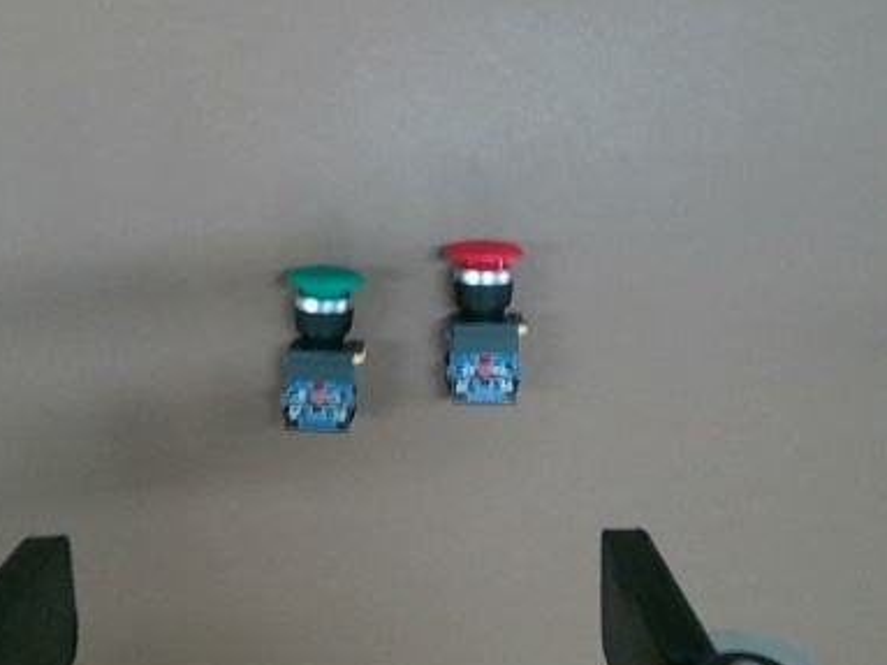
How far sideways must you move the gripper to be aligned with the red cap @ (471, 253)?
5.0 cm to the right
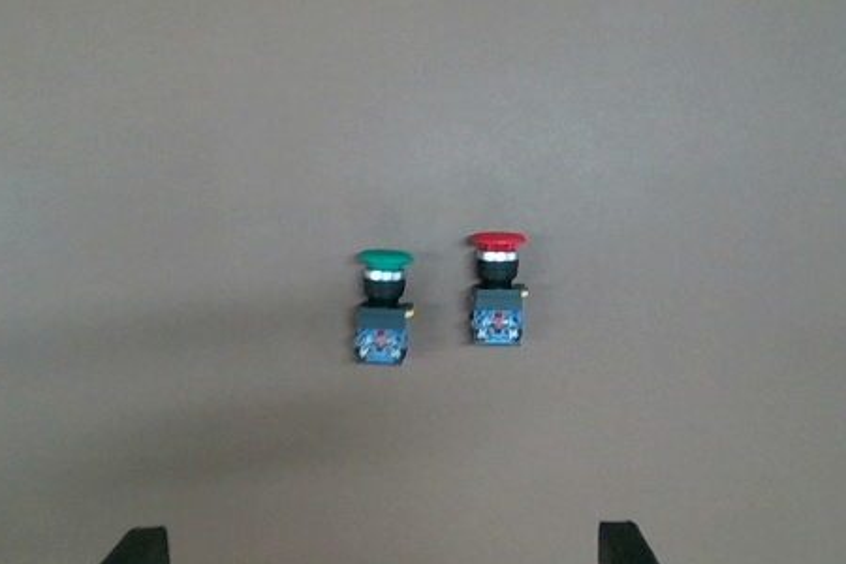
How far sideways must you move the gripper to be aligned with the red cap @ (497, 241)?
5.8 cm to the right
